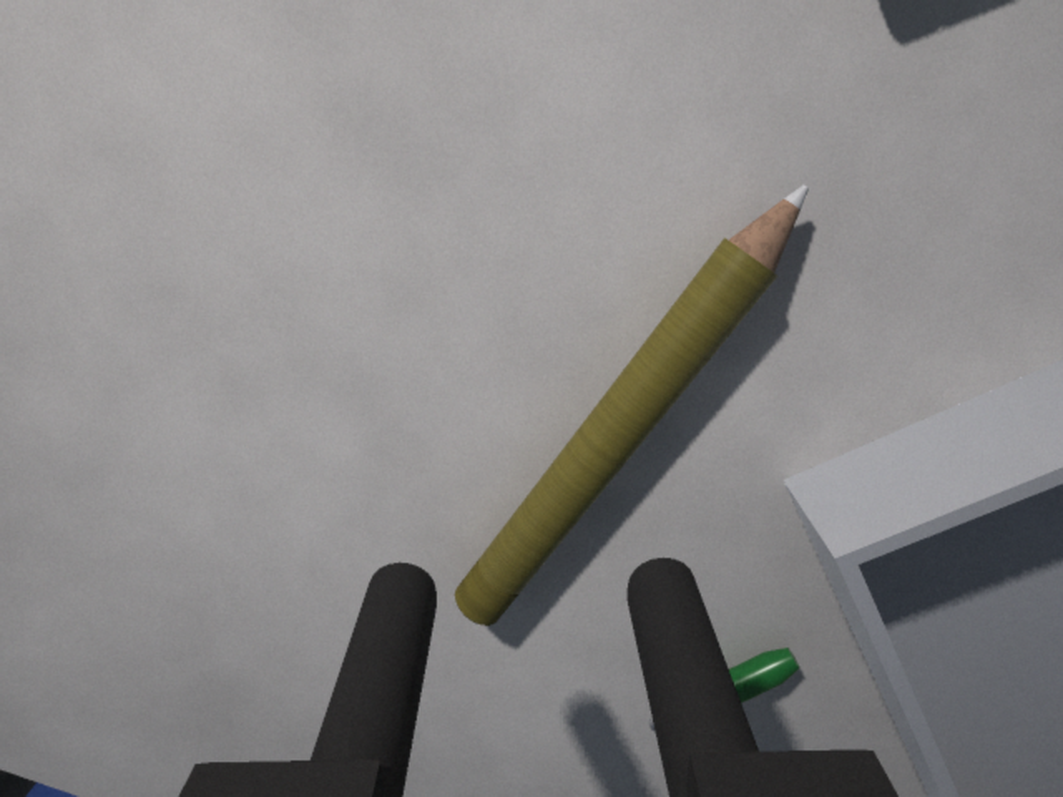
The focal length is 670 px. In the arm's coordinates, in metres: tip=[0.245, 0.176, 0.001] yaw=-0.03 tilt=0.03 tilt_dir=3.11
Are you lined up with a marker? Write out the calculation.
Marker: pixel (630, 409)
Spot straight below the gripper: (536, 441)
Gap right in the picture ≈ 0.024 m
Gap up in the picture ≈ 0.016 m
Picture right, in the arm's axes = (cos(yaw), sin(yaw)) = (cos(-0.03), sin(-0.03)) = (1.000, -0.030)
Picture up, in the arm's axes = (-sin(yaw), cos(yaw)) = (0.030, 1.000)
Move = gap right · picture right + gap up · picture up = 0.024 · (1.000, -0.030) + 0.016 · (0.030, 1.000) = (0.024, 0.015) m
Target = tip + move = (0.245, 0.176) + (0.024, 0.015) = (0.269, 0.191) m
Length of the move = √(0.024² + 0.015²) = 0.028 m
Lined up (within 0.02 m)? 0.028 ≥ 0.02, so no
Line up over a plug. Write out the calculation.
Plug: pixel (761, 673)
Spot straight below the gripper: (536, 441)
Gap right in the picture ≈ 0.068 m
Gap up in the picture ≈ -0.075 m
Picture right, in the arm's axes = (cos(yaw), sin(yaw)) = (cos(-0.03), sin(-0.03)) = (1.000, -0.030)
Picture up, in the arm's axes = (-sin(yaw), cos(yaw)) = (0.030, 1.000)
Move = gap right · picture right + gap up · picture up = 0.068 · (1.000, -0.030) + (-0.075) · (0.030, 1.000) = (0.066, -0.077) m
Target = tip + move = (0.245, 0.176) + (0.066, -0.077) = (0.311, 0.099) m
Length of the move = √(0.066² + (-0.077)²) = 0.101 m
Lined up to begin with (within 0.02 m)? 0.101 ≥ 0.02, so no
